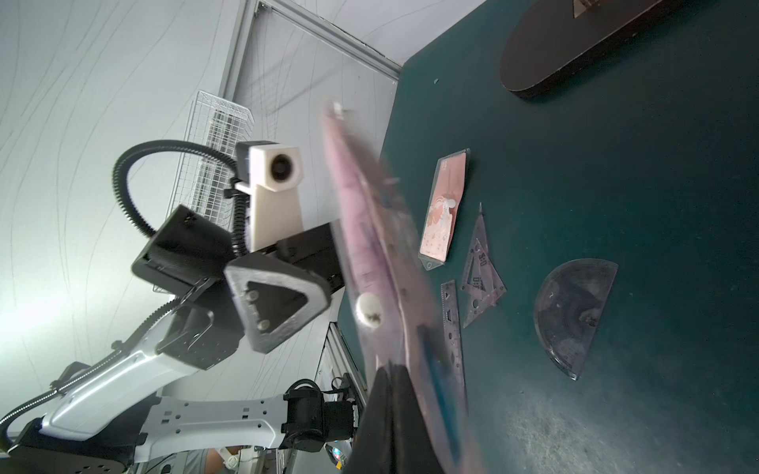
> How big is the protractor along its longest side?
9.2 centimetres
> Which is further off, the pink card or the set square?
The pink card
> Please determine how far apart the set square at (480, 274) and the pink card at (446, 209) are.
11.5 centimetres
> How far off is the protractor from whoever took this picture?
23.9 centimetres
